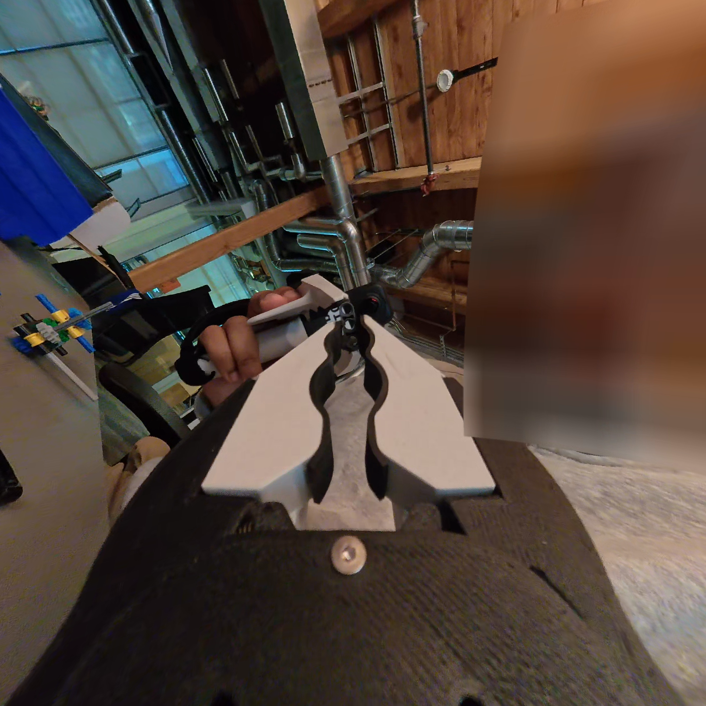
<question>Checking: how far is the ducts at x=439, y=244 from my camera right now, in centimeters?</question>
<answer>235.5</answer>
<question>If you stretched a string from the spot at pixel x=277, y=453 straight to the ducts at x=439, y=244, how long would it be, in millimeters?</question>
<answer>2549</answer>
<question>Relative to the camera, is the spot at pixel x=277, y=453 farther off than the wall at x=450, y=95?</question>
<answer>nope</answer>
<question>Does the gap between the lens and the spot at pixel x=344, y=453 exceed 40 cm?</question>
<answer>nope</answer>
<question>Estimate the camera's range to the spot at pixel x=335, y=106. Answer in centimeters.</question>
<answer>250.5</answer>
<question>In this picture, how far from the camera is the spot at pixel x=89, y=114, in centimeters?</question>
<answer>474.8</answer>
